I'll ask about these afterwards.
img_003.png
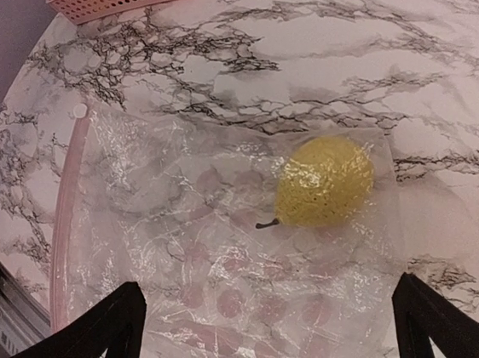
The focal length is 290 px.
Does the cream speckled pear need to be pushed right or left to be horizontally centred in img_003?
Left.

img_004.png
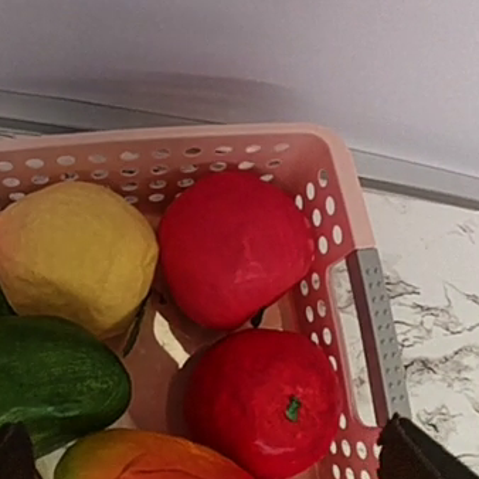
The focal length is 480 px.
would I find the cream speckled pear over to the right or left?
Left.

